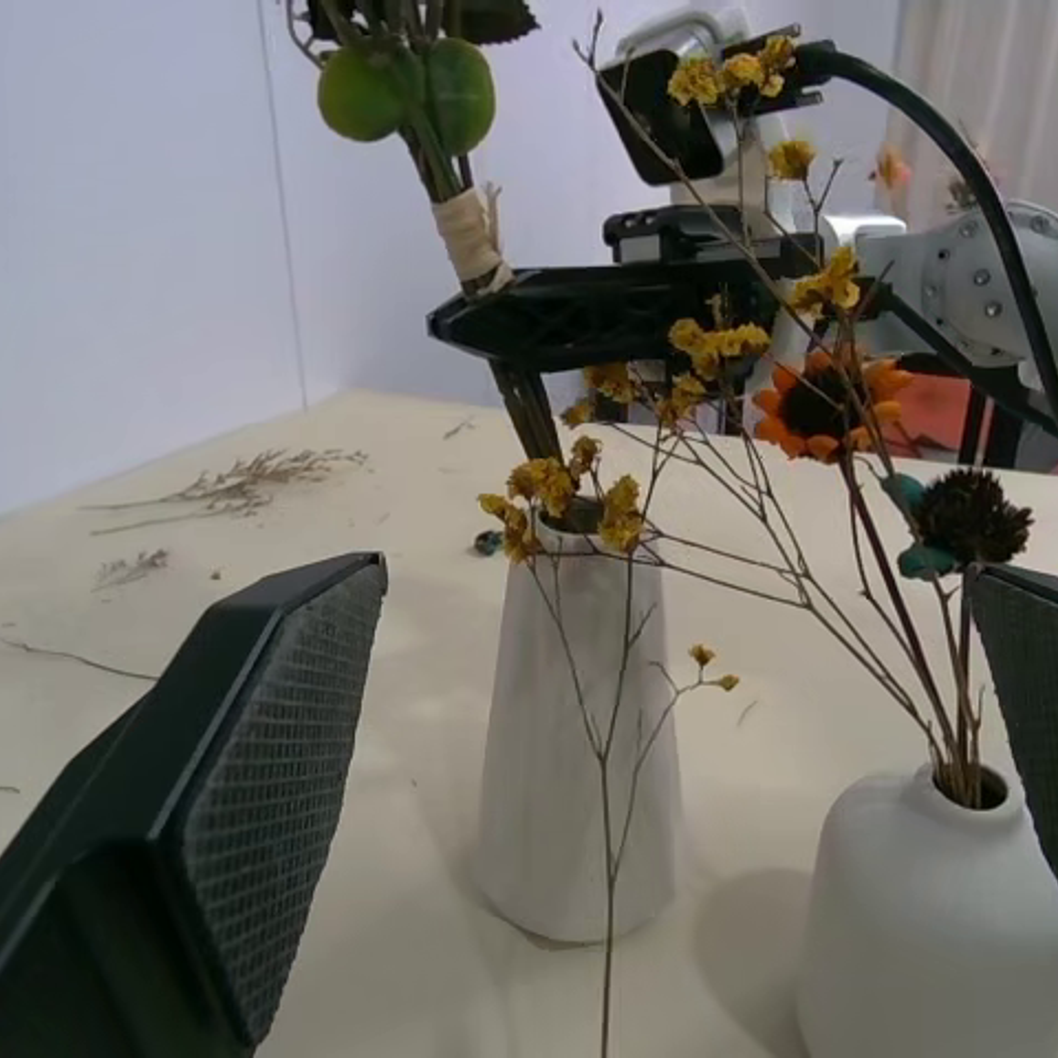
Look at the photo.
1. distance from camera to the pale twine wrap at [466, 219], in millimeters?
231 mm
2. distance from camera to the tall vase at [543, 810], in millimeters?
273 mm
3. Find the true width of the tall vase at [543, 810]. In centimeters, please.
6.0 cm
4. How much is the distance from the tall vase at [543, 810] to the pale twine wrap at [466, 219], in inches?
7.0 in
